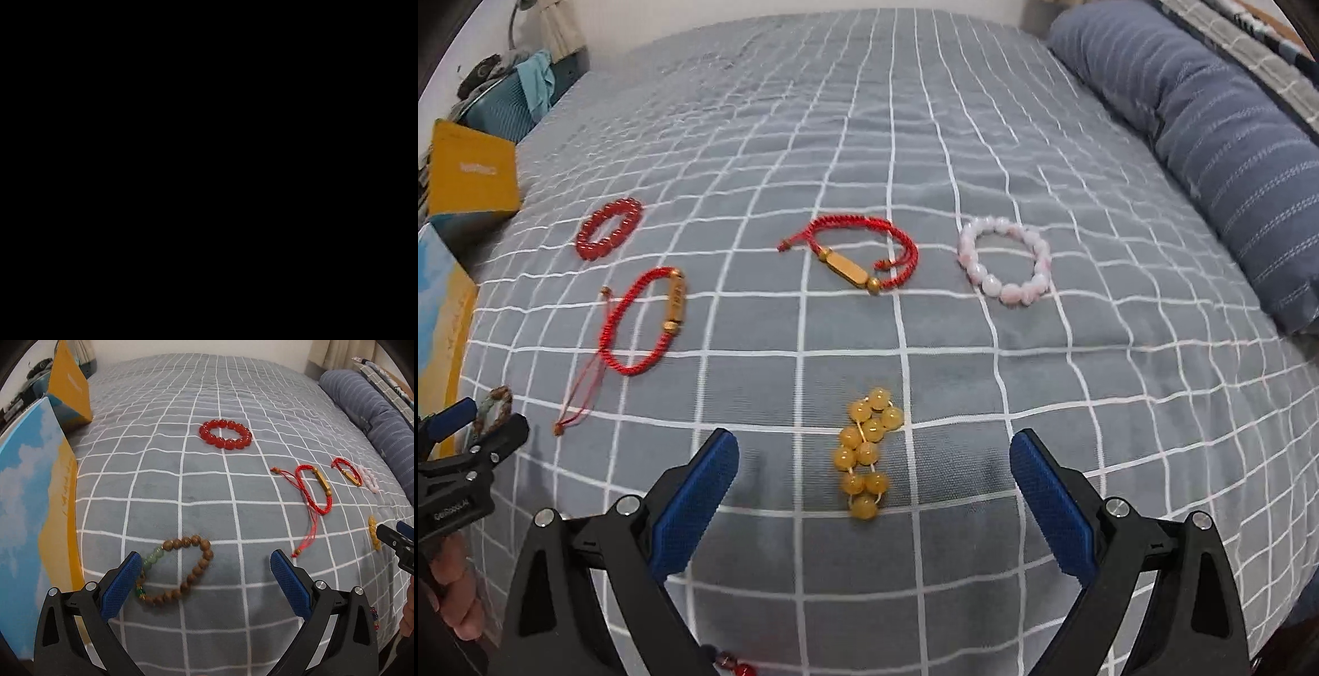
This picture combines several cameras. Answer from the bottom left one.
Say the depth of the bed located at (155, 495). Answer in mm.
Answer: From the viewpoint of this photo, the bed located at (155, 495) is 144 mm away.
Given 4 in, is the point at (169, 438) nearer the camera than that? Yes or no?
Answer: No
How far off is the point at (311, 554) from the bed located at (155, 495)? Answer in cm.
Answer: The actual distance between the bed located at (155, 495) and the point at (311, 554) is close to 15.8 cm.
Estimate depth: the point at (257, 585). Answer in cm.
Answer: The depth of the point at (257, 585) is 11.1 cm.
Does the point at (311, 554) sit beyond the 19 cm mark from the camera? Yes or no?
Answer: No
